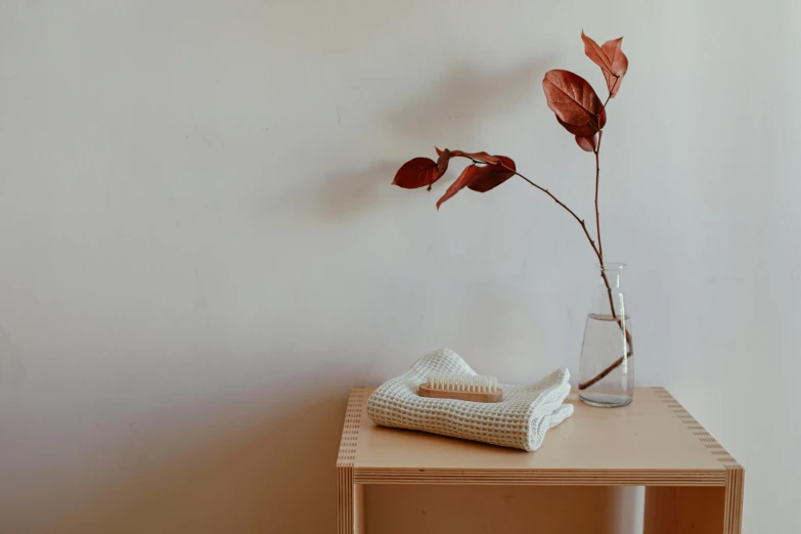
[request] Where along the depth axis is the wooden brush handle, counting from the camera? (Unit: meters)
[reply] The estimated depth of the wooden brush handle from the camera is 1.28 metres.
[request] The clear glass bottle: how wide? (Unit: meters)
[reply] In reality, the clear glass bottle is 0.06 metres wide.
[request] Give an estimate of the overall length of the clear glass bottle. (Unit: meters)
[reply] The actual length of the clear glass bottle is close to 0.16 metres.
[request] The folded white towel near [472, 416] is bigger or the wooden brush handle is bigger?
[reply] Between the folded white towel near [472, 416] and the wooden brush handle, the one that would be longer end to end is the folded white towel.
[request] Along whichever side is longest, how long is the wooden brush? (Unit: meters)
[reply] The span of the wooden brush along its longest direction is 0.09 metres.
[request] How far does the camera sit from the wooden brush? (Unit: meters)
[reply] In camera coordinates, the wooden brush has a depth of 1.29 metres.
